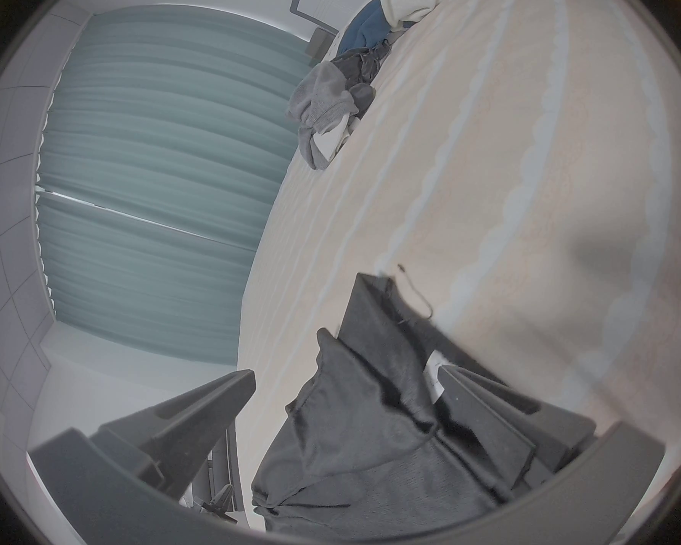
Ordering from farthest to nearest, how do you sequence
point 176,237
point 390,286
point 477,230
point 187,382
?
1. point 187,382
2. point 176,237
3. point 390,286
4. point 477,230

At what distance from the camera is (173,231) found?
1270mm

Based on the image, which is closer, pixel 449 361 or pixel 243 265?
pixel 449 361

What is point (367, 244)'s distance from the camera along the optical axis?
0.202 metres

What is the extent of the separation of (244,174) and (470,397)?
1.641 metres

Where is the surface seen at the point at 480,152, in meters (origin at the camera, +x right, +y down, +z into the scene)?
(0.099, -0.085, 0.109)

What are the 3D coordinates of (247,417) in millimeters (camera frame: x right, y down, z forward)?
(-315, 487, 535)

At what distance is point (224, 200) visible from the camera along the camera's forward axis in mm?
1326

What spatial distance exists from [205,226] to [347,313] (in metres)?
1.647

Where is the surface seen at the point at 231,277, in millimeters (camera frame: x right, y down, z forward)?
(-983, 43, 1647)

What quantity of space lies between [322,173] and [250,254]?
1.415 m

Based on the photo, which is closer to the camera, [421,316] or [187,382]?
[421,316]

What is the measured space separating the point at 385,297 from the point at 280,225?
62.2 centimetres

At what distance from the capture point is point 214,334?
1874 mm

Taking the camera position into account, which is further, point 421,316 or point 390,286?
point 390,286

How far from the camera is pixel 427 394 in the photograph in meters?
0.099

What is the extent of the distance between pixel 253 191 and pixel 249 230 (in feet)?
1.040

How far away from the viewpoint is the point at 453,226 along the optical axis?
0.400 ft

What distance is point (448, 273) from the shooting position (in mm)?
118

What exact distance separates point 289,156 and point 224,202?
24.03 inches

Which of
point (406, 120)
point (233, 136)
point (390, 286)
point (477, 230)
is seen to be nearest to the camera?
point (477, 230)

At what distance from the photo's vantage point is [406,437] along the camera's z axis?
0.095 meters

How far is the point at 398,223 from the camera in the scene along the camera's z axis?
17.0 cm
